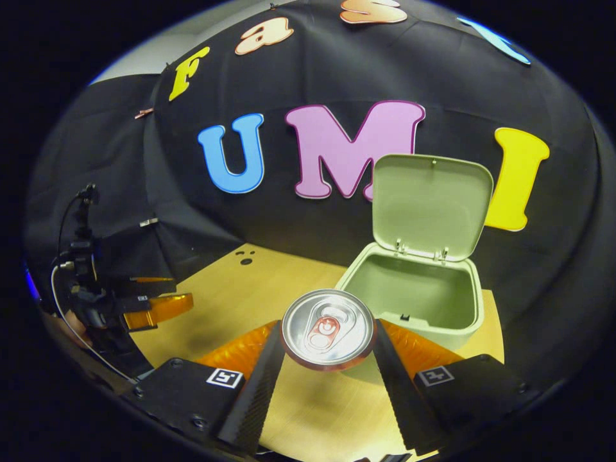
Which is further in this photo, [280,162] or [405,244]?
[280,162]

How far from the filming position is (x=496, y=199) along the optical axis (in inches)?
12.53

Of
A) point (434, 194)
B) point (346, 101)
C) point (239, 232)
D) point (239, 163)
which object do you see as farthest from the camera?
point (239, 232)

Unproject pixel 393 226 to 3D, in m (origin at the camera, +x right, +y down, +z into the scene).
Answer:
(0.147, -0.009, 0.336)

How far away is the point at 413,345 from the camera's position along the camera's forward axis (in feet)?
0.298

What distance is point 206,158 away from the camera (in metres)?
0.646

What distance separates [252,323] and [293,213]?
15.79 inches

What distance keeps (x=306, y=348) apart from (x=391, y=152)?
1.492 ft

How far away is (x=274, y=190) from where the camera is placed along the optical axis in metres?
0.639

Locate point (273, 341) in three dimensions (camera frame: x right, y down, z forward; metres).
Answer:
(-0.023, 0.077, 0.109)

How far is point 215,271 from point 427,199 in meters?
0.795

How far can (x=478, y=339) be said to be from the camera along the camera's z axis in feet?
1.037

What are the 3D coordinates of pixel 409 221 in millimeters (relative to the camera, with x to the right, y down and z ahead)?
(167, -19, 314)

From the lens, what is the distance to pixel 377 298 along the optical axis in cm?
44.5

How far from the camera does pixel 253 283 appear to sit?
0.691 m

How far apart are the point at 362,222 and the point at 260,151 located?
38.0 centimetres

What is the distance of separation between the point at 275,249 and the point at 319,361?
2.620 ft

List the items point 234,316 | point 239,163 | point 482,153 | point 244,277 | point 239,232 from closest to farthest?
1. point 482,153
2. point 234,316
3. point 239,163
4. point 244,277
5. point 239,232

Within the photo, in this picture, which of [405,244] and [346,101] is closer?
[405,244]

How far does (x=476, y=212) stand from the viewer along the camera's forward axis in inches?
9.14

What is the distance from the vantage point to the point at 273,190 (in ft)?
2.101

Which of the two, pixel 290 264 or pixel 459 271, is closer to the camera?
pixel 459 271

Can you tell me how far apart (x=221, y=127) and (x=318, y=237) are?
0.544 metres
